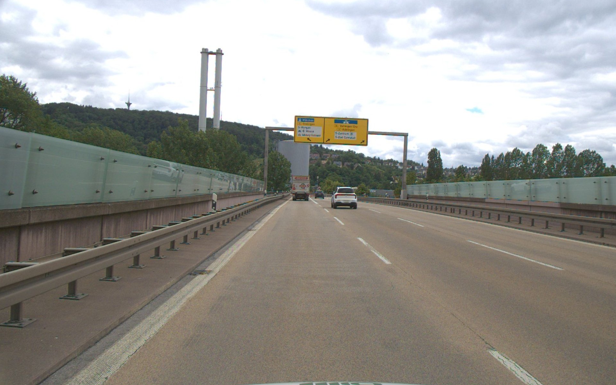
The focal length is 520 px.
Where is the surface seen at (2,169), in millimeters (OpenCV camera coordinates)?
(-3871, -278, 6631)

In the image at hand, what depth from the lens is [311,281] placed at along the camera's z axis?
29.2 ft

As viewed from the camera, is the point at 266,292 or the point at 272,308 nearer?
the point at 272,308

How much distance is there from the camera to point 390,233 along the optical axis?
18.8 metres

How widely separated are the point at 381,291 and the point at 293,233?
10.2 m

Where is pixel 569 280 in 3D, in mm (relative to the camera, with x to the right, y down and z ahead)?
(4699, 1511, 9324)

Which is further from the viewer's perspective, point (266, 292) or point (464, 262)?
point (464, 262)

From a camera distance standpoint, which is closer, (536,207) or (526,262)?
(526,262)

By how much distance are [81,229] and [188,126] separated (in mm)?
52680

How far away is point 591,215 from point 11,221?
20.1 metres

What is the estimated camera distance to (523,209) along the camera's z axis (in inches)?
1040

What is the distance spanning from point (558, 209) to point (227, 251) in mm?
16432

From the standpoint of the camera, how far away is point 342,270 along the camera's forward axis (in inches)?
398

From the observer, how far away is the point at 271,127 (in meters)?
56.4

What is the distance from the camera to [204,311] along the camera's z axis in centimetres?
657

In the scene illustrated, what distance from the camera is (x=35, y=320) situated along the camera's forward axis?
5535 millimetres

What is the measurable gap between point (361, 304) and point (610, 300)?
381 centimetres

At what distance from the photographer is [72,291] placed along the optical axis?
671 cm

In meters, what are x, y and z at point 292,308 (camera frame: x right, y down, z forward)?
(-0.20, 1.44, 6.78)

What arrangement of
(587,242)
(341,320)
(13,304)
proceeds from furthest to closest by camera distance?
(587,242)
(341,320)
(13,304)

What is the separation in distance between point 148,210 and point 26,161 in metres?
6.20

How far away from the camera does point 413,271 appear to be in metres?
10.1

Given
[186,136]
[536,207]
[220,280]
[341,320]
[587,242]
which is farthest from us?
[186,136]
